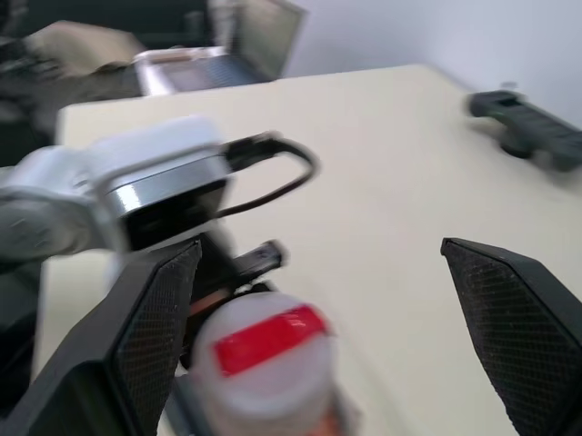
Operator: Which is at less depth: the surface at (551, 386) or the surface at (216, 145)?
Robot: surface at (551, 386)
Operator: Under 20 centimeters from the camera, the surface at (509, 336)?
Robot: Yep
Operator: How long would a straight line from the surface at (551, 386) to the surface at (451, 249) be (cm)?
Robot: 4.4
